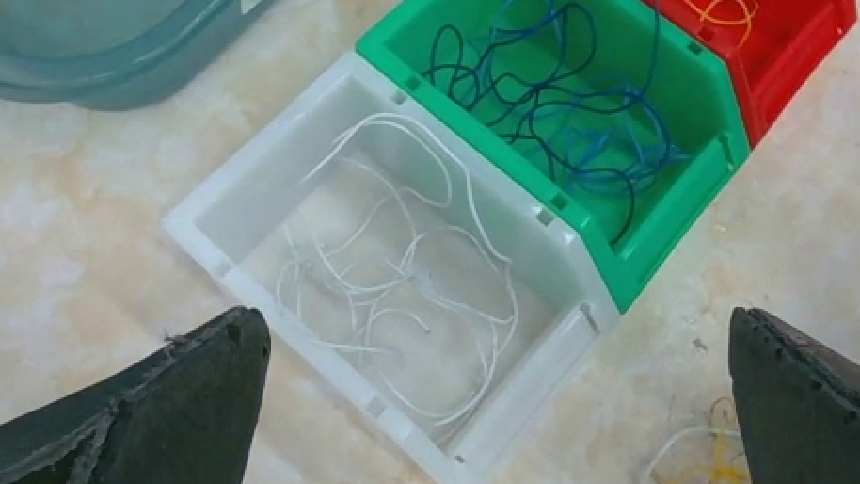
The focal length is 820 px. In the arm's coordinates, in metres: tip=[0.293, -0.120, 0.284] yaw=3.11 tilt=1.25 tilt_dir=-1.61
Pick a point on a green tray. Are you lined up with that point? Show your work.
Green tray: at (456, 0)
Going straight down, the gripper lands at: (478, 463)
Offset right in the image ~ -0.014 m
Offset up in the image ~ 0.224 m
Image right, in the arm's axes = (cos(yaw), sin(yaw)) = (cos(3.11), sin(3.11)) = (-1.000, 0.032)
Image up, in the arm's axes = (-sin(yaw), cos(yaw)) = (-0.032, -1.000)
Move = offset right * image right + offset up * image up = -0.014 * (-1.000, 0.032) + 0.224 * (-0.032, -1.000) = (0.007, -0.224) m
New position = tip + move = (0.293, -0.120) + (0.007, -0.224) = (0.300, -0.344) m
Length of the move = sqrt(0.007**2 + (-0.224)**2) = 0.224 m
Lined up (within 0.02 m)? 0.224 >= 0.02, so no
